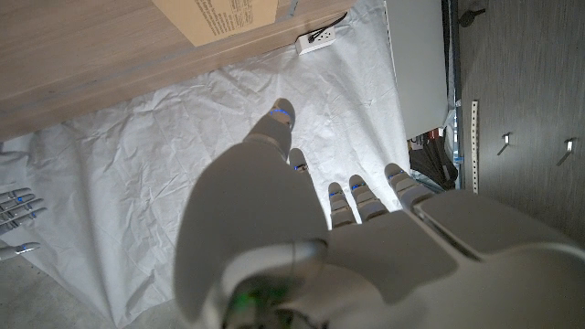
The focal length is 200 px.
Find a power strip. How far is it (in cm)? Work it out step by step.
Pixel: (325, 39)
Edge pixels: (296, 47), (334, 33)
Span in pixels = √((334 - 296)² + (47 - 33)²) = 40 px
Actual span ≈ 14.6 cm
Depth = focal length · actual span / span in pixels = 200 · 14.6 / 40 = 73.0 cm
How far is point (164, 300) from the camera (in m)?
1.004
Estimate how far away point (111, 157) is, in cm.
78.8
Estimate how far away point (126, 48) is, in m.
0.412
